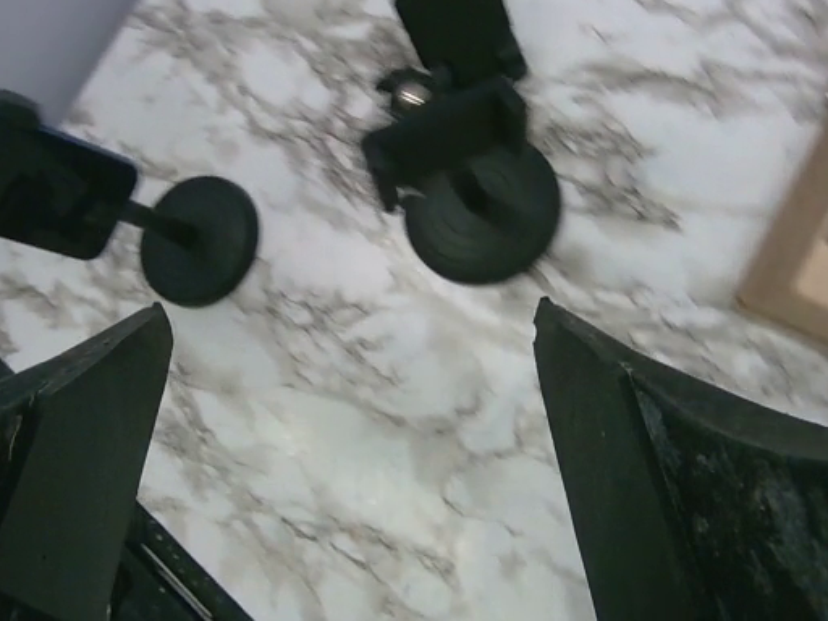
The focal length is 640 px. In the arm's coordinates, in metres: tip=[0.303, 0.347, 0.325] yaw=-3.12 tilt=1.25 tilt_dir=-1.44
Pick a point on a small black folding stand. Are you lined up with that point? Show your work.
Small black folding stand: pixel (453, 159)
Where the gripper would land, going straight down: (524, 417)
Offset right in the picture: about 0.001 m
Offset up in the picture: about 0.100 m
Picture right, in the arm's axes = (cos(yaw), sin(yaw)) = (cos(-3.12), sin(-3.12)) = (-1.000, -0.022)
Picture up, in the arm's axes = (-sin(yaw), cos(yaw)) = (0.022, -1.000)
Move = offset right * picture right + offset up * picture up = 0.001 * (-1.000, -0.022) + 0.100 * (0.022, -1.000) = (0.001, -0.100) m
Target = tip + move = (0.303, 0.347) + (0.001, -0.100) = (0.304, 0.247) m
Length of the move = sqrt(0.001^2 + (-0.100)^2) = 0.100 m
Lined up (within 0.02 m)? 0.100 >= 0.02, so no
